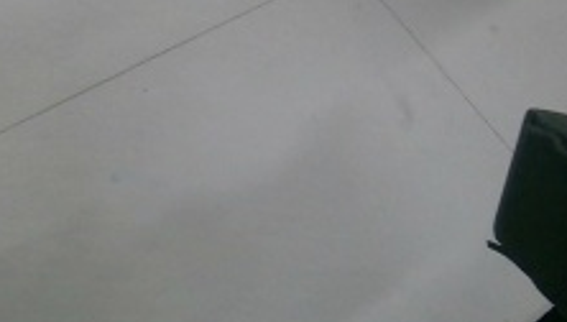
For this image, determine the depth of the surface at 113,88.
A: 270 mm
B: 540 mm
C: 135 mm
C
From the camera's point of view, is the surface at 425,72 or the surface at 70,157 farther away?
A: the surface at 70,157
B: the surface at 425,72
B
Range to the surface at 522,290?
A: 226 mm
B: 353 mm
C: 144 mm
D: 92 mm
C
Checking: how far is the surface at 458,228 from my camera right now?
A: 313 mm
B: 146 mm
B
